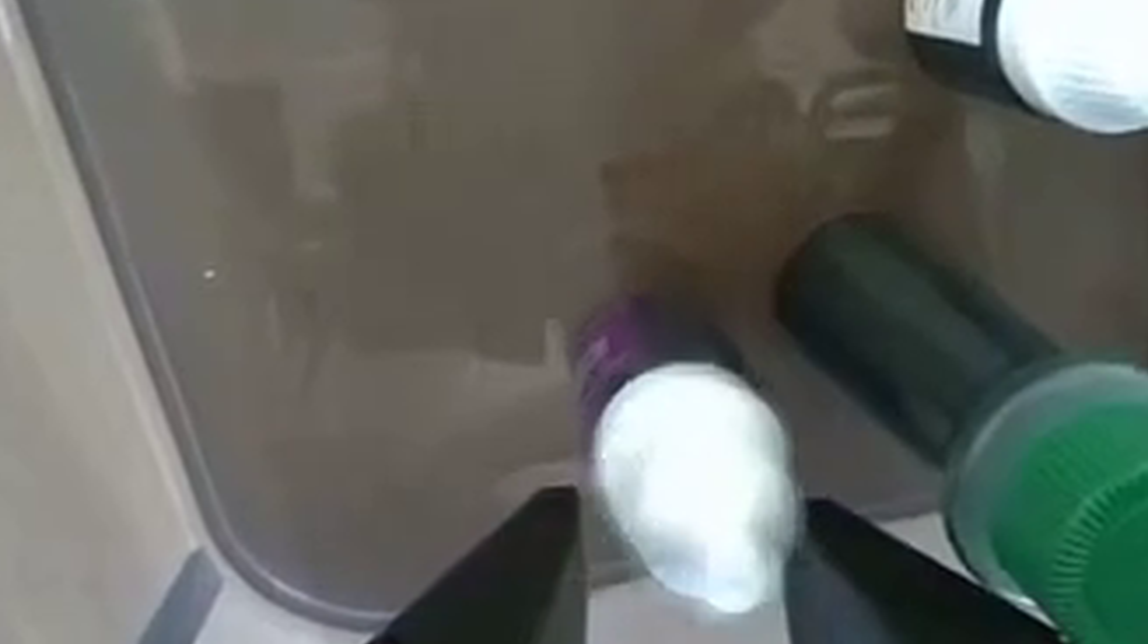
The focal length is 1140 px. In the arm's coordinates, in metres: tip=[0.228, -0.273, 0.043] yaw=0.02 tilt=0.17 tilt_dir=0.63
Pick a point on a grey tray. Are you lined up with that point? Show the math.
Grey tray: pixel (330, 229)
Going straight down, the gripper lands at: (688, 539)
Offset right in the picture ≈ -0.035 m
Offset up in the picture ≈ 0.027 m
Picture right, in the arm's axes = (cos(yaw), sin(yaw)) = (cos(0.02), sin(0.02)) = (1.000, 0.020)
Picture up, in the arm's axes = (-sin(yaw), cos(yaw)) = (-0.020, 1.000)
Move = offset right · picture right + offset up · picture up = -0.035 · (1.000, 0.020) + 0.027 · (-0.020, 1.000) = (-0.036, 0.026) m
Goal = tip + move = (0.228, -0.273) + (-0.036, 0.026) = (0.192, -0.247) m
Distance to move = √((-0.036)² + 0.026²) = 0.044 m
Lined up (within 0.02 m)? 0.044 ≥ 0.02, so no
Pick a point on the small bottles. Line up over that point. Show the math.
Small bottles: pixel (1100, 15)
Going straight down, the gripper lands at: (688, 539)
Offset right in the picture ≈ 0.027 m
Offset up in the picture ≈ 0.048 m
Picture right, in the arm's axes = (cos(yaw), sin(yaw)) = (cos(0.02), sin(0.02)) = (1.000, 0.020)
Picture up, in the arm's axes = (-sin(yaw), cos(yaw)) = (-0.020, 1.000)
Move = offset right · picture right + offset up · picture up = 0.027 · (1.000, 0.020) + 0.048 · (-0.020, 1.000) = (0.026, 0.049) m
Goal = tip + move = (0.228, -0.273) + (0.026, 0.049) = (0.254, -0.224) m
Distance to move = √(0.026² + 0.049²) = 0.055 m
Lined up to begin with (within 0.02 m)? 0.055 ≥ 0.02, so no
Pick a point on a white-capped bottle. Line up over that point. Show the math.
White-capped bottle: pixel (687, 463)
Going straight down, the gripper lands at: (688, 539)
Offset right in the picture ≈ -0.002 m
Offset up in the picture ≈ 0.011 m
Picture right, in the arm's axes = (cos(yaw), sin(yaw)) = (cos(0.02), sin(0.02)) = (1.000, 0.020)
Picture up, in the arm's axes = (-sin(yaw), cos(yaw)) = (-0.020, 1.000)
Move = offset right · picture right + offset up · picture up = -0.002 · (1.000, 0.020) + 0.011 · (-0.020, 1.000) = (-0.002, 0.011) m
Goal = tip + move = (0.228, -0.273) + (-0.002, 0.011) = (0.226, -0.262) m
Distance to move = √((-0.002)² + 0.011²) = 0.011 m
Lined up to begin with (within 0.02 m)? 0.011 < 0.02, so yes
